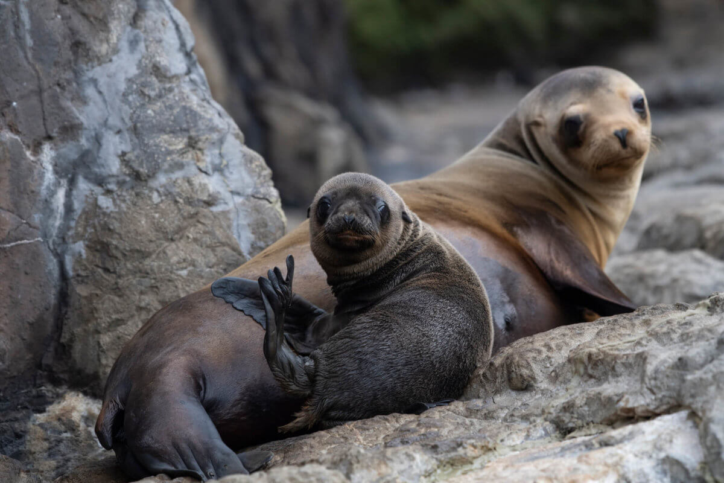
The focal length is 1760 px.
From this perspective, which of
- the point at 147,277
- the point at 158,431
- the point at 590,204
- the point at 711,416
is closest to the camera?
the point at 711,416

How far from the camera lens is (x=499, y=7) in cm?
4325

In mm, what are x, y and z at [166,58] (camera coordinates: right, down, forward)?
(-1001, -936, 9008)

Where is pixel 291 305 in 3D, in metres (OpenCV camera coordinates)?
(-0.28, 0.26, 7.07)

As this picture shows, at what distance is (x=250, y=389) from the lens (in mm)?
6613

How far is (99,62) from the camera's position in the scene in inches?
337

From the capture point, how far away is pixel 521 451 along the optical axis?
4984 millimetres

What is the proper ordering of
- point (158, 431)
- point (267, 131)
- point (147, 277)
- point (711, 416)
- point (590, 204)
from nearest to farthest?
point (711, 416), point (158, 431), point (147, 277), point (590, 204), point (267, 131)

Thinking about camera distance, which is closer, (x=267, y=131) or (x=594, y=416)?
(x=594, y=416)

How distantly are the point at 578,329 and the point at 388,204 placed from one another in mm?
915

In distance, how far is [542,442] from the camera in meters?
5.06

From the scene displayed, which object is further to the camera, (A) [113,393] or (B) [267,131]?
(B) [267,131]

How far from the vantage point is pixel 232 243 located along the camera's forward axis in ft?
28.8

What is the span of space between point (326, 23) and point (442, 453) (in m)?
29.8

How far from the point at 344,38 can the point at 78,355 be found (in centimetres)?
2823

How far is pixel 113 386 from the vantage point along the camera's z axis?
669 centimetres

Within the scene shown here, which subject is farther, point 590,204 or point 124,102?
point 590,204

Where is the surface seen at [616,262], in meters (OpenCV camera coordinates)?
(1.86, 0.15, 12.83)

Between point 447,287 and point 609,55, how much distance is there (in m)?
33.0

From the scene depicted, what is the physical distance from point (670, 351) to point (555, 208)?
15.4 ft

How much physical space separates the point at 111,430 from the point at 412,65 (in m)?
40.7

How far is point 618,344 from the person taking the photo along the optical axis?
18.7 feet

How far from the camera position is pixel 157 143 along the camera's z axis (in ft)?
28.6
